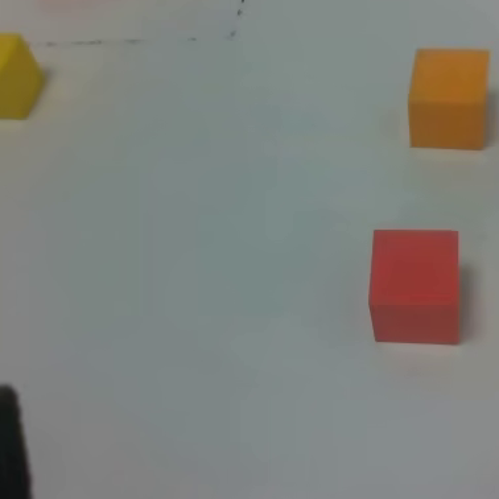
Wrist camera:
[request] Set the gripper width for the red cube at (415, 284): how wide is it? (in mm) Just the number.
[reply] 40
[request] What width must the gripper clear to close on the orange cube at (450, 97)? (in mm) Just the number.
[reply] 41
[request] Tell me the distance between the orange cube at (450, 97) and the red cube at (415, 284). (in mm) Just the number.
[reply] 117
[request] Estimate the distance between the camera and the red cube at (415, 284). (in mm) Just the number.
[reply] 366
